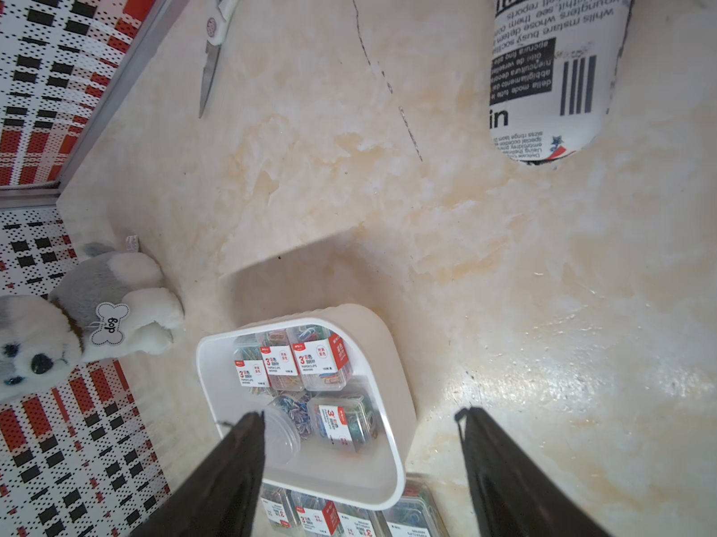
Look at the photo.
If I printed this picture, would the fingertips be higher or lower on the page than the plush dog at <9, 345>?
Lower
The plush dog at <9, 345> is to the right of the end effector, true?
Nope
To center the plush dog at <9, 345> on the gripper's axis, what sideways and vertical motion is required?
Left 38.3 cm, down 13.2 cm
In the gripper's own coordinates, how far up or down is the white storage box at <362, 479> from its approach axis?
Down 20.6 cm
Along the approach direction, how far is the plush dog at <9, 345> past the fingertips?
19.0 cm
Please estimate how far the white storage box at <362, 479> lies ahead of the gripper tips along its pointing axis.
10.6 cm
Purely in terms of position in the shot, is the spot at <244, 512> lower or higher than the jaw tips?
Lower
